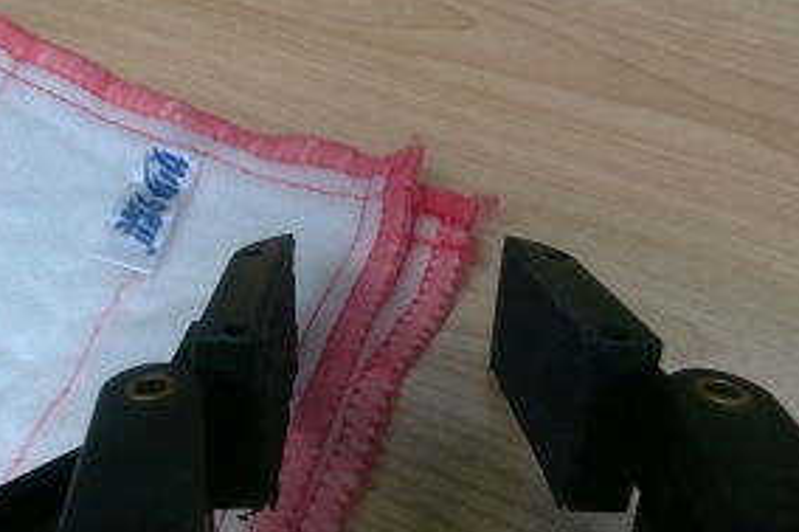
**If this image were split down the middle into two tiles, which tile would hold the small blue-printed label located at 133,243, right or left?**
Left

**If this photo were printed and then turned round through a half circle, which side would the small blue-printed label located at 133,243 be on, left or right?**
Right

